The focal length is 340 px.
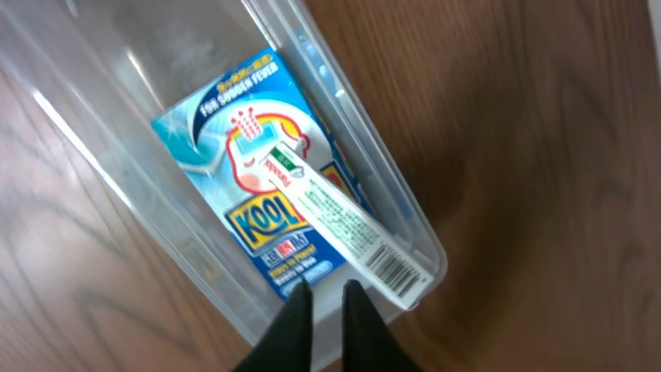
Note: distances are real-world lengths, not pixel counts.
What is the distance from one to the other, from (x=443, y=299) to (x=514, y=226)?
4.12 inches

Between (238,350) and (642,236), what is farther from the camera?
(642,236)

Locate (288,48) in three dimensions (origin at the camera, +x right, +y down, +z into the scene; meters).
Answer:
(-0.031, -0.107, 0.263)

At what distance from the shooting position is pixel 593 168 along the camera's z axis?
1.140 ft

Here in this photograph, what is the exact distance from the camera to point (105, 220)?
265 millimetres

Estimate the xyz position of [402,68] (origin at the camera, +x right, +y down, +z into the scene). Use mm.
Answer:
(64, -99, 287)

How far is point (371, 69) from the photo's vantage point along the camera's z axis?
0.282 meters

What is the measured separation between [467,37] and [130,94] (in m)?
0.281

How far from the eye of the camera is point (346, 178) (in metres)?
0.261

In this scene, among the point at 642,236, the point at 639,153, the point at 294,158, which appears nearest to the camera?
the point at 294,158

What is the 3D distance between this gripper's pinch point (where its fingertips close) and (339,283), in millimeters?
222

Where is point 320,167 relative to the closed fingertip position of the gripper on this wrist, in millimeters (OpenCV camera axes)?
(-5, -47, 158)

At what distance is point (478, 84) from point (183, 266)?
307mm

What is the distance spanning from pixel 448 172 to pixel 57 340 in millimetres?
370

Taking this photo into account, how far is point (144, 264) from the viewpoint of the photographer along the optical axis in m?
0.278

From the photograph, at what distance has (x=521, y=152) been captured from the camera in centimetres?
32.7

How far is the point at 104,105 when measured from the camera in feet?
0.814

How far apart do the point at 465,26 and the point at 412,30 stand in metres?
0.050

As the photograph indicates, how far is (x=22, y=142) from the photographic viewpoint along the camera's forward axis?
243 millimetres

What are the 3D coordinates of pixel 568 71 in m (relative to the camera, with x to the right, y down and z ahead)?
(0.231, -0.108, 0.318)

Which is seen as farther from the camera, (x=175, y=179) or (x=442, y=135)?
(x=442, y=135)

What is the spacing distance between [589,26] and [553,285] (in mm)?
268

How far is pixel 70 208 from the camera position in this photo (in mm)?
258

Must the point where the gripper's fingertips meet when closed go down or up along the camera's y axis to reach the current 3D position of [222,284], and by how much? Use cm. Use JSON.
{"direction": "down", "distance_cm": 5.3}

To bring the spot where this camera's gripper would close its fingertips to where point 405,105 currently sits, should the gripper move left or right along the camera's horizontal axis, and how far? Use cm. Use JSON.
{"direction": "right", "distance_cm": 6.9}

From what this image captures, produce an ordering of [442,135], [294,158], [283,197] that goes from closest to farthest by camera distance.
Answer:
1. [294,158]
2. [283,197]
3. [442,135]

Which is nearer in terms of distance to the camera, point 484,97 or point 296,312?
point 296,312
